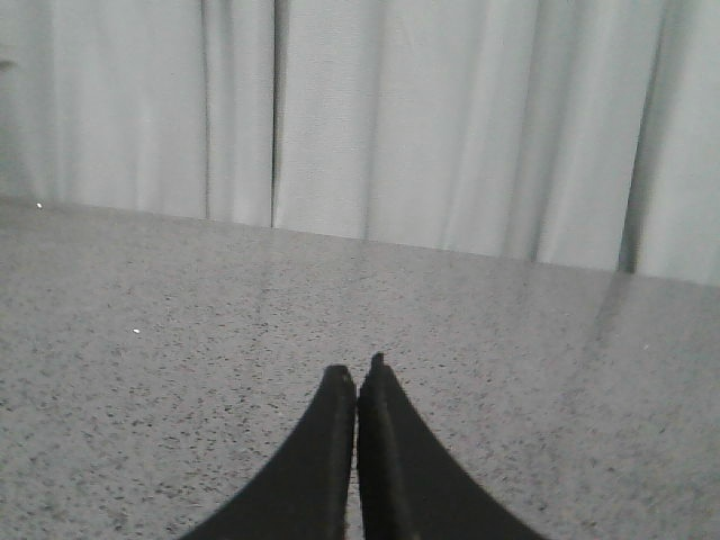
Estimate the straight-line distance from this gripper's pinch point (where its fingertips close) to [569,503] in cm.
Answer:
19.4

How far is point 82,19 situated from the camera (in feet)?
1.814

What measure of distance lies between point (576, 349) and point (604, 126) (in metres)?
0.277

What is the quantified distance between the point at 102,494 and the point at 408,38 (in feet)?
1.658

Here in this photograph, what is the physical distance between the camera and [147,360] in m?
0.324

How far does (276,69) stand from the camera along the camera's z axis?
0.571 metres

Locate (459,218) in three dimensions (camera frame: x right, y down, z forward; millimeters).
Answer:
(108, -32, 607)

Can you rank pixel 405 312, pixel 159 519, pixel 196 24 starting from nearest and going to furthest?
1. pixel 159 519
2. pixel 405 312
3. pixel 196 24

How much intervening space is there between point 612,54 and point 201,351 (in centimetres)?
48.2

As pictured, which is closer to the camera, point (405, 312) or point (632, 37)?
point (405, 312)

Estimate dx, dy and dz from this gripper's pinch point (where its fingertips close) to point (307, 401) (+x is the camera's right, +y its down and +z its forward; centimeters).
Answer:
(-2.9, 5.2, 19.1)

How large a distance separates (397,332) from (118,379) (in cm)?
18.8

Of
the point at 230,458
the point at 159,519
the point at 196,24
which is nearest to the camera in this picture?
the point at 159,519

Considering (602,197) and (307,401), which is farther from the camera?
(602,197)

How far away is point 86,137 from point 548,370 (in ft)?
1.655

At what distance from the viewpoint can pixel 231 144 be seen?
0.588m

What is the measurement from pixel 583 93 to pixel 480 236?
179mm

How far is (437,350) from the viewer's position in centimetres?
38.6

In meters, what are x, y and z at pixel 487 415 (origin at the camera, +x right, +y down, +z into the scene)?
(0.073, 0.096, 0.318)

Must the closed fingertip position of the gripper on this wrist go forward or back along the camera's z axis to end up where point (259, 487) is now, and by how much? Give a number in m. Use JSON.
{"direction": "back", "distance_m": 0.045}

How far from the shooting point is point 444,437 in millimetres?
293

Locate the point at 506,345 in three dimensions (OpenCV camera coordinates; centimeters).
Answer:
(10.8, 7.2, 41.0)

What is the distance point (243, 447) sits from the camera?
0.869ft

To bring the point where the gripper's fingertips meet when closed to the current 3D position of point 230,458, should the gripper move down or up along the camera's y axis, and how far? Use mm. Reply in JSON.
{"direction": "down", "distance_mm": 64}

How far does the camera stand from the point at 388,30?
23.11 inches

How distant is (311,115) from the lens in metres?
0.575
